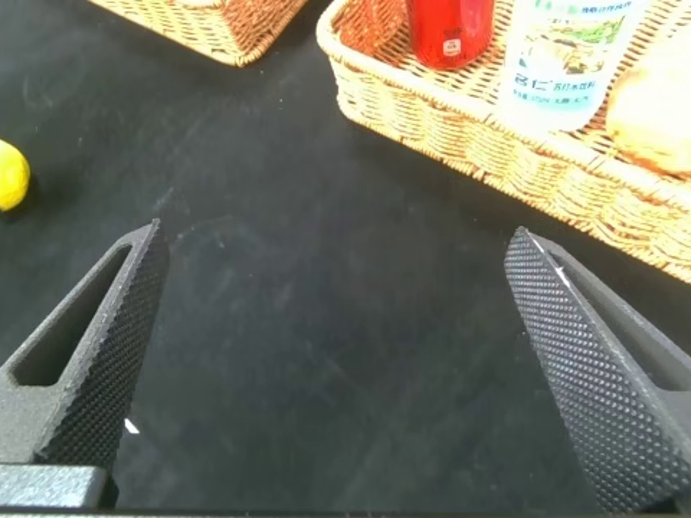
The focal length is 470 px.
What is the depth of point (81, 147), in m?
0.42
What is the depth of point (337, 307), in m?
0.30
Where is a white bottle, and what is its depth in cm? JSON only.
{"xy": [569, 38], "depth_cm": 22.6}
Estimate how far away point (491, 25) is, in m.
0.32
